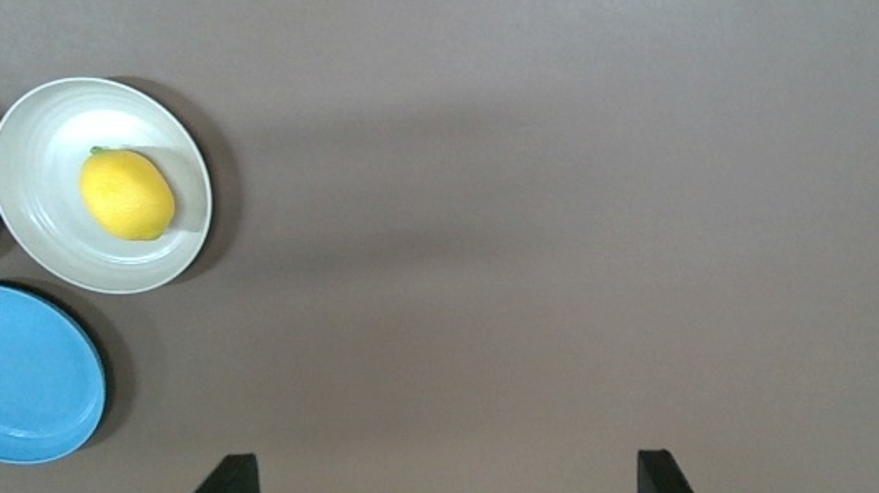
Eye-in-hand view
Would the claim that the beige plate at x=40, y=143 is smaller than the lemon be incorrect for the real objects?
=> yes
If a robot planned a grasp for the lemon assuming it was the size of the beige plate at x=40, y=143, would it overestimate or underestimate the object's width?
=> overestimate
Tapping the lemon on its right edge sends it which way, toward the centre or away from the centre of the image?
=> away from the centre
